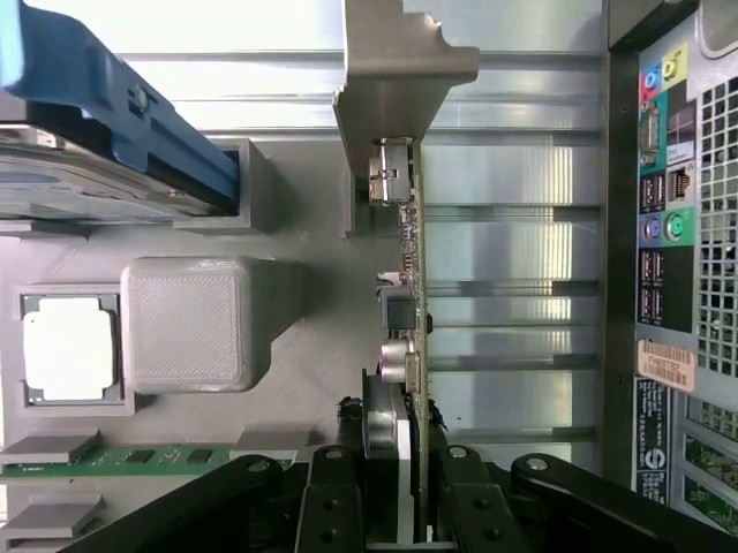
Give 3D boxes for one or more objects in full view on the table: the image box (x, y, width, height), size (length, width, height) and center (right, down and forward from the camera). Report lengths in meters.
- gray plastic block: [174, 139, 105, 97]; [0.048, 0.028, 0.040]; [-0.057, -0.031, 0.211] m

